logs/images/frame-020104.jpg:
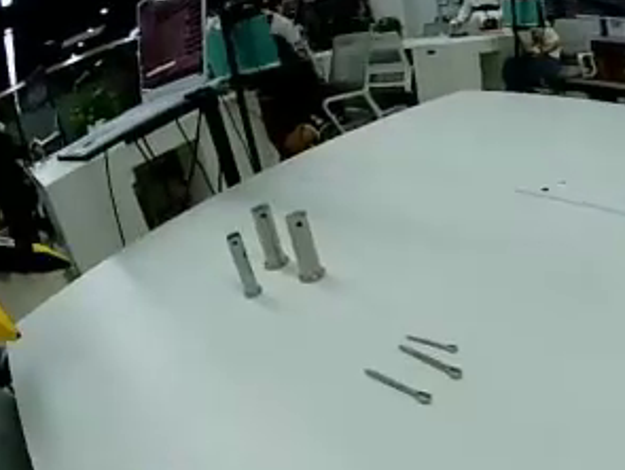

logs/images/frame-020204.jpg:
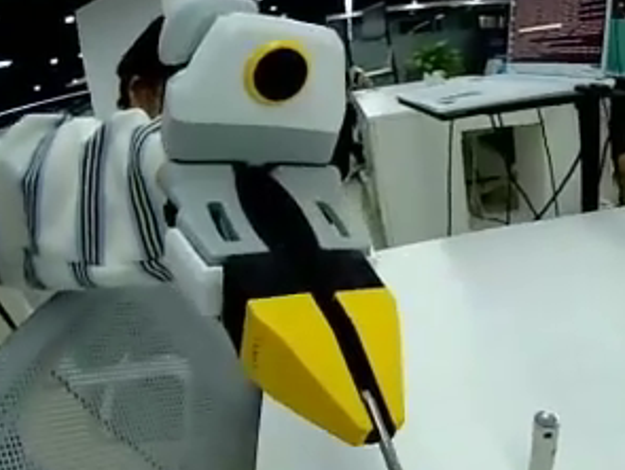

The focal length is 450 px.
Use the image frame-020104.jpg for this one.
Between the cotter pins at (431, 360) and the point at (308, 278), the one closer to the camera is the cotter pins at (431, 360).
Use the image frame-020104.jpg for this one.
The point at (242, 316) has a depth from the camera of 40.2 cm.
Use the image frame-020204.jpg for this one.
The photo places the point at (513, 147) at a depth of 213.2 cm.
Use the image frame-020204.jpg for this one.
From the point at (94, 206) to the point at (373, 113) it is 192.1 cm.
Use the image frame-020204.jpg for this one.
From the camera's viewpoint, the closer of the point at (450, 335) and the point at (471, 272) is the point at (450, 335).
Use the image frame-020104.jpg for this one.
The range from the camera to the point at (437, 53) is 328.3 cm.
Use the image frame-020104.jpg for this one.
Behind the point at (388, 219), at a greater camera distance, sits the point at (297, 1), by 479.1 cm.
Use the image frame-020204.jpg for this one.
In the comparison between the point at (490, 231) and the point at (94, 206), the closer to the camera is the point at (94, 206).
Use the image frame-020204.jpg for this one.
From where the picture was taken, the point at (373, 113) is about 204.7 cm away.
